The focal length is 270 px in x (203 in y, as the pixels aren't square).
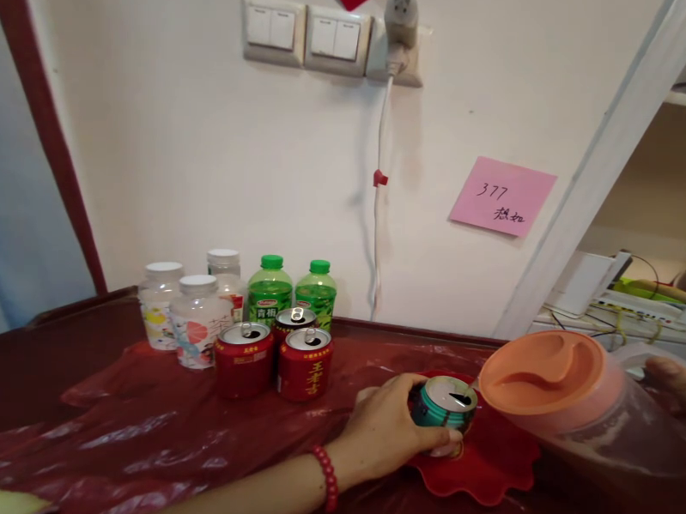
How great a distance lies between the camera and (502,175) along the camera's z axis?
0.41 meters

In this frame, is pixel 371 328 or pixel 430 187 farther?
pixel 371 328

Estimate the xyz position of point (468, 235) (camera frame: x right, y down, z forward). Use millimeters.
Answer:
(229, -53, 459)

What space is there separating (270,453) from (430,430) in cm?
17.7

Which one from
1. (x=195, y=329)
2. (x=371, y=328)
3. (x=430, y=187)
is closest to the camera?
(x=195, y=329)

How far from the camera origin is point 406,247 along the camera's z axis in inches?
19.46

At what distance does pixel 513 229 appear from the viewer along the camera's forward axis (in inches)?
17.04

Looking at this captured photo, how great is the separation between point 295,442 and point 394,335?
282 millimetres

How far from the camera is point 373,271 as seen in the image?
1.724 feet

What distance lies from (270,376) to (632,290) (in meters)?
0.96

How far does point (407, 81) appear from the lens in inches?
15.67

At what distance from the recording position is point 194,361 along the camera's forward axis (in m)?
0.42

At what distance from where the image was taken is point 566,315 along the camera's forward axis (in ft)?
1.63

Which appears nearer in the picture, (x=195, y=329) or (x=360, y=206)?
(x=195, y=329)

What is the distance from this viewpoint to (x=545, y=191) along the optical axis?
1.327ft

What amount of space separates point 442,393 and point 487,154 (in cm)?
45.9

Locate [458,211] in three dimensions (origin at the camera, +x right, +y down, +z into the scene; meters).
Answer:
(0.203, -0.108, 0.450)

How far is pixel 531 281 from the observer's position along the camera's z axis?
456mm

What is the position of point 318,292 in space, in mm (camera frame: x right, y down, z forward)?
(-39, 84, 496)

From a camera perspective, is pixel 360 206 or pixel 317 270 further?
pixel 360 206

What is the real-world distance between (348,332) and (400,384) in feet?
0.87

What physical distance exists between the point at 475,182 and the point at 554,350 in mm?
356

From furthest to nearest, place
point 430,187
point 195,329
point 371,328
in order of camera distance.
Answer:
1. point 371,328
2. point 430,187
3. point 195,329
